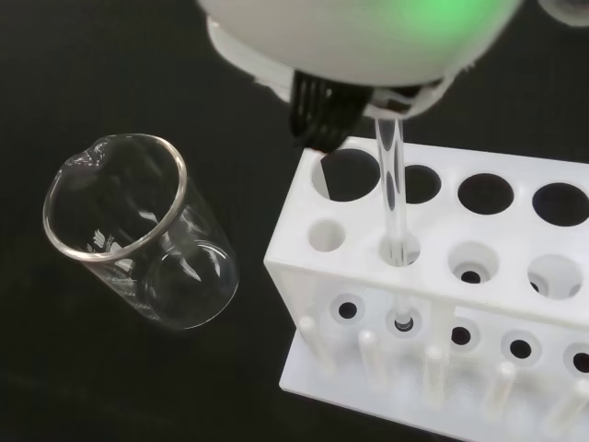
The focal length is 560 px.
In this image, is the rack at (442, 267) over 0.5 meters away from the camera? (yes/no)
No
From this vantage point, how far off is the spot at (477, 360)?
Close to 28.0 centimeters.
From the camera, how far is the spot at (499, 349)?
Its depth is about 28.1 centimeters.
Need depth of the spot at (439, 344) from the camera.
The camera is 24.8 centimeters from the spot at (439, 344).
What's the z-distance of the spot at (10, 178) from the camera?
It's about 41.3 centimeters away.
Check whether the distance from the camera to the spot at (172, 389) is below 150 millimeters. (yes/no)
No
